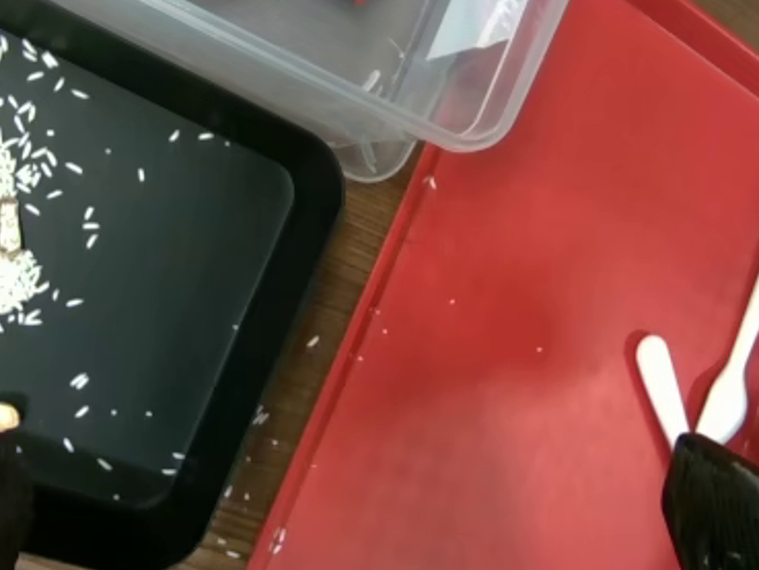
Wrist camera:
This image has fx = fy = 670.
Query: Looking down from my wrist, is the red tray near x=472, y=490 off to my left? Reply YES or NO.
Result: NO.
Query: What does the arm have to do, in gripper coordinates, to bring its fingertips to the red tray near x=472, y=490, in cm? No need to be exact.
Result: right 6, down 20, forward 18
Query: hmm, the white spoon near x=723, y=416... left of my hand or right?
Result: right
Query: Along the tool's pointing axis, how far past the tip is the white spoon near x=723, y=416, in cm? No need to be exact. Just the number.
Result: 24
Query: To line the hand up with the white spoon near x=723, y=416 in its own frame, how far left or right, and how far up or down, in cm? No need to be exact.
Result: right 22, down 20
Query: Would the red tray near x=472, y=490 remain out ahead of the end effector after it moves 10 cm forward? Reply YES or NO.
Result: YES.
